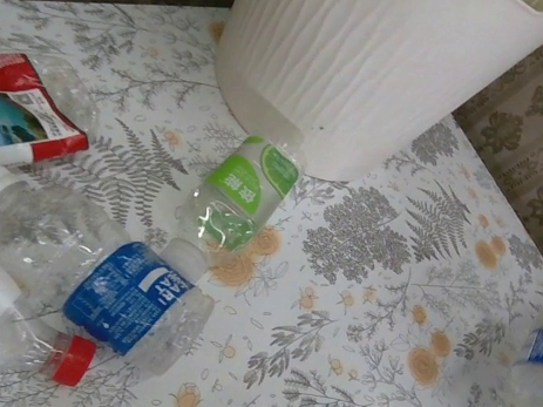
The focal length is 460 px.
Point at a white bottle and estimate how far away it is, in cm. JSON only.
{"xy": [77, 264], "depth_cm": 26.2}
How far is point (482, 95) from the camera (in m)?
0.73
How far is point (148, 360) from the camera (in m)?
0.29
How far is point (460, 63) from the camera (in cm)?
34.3
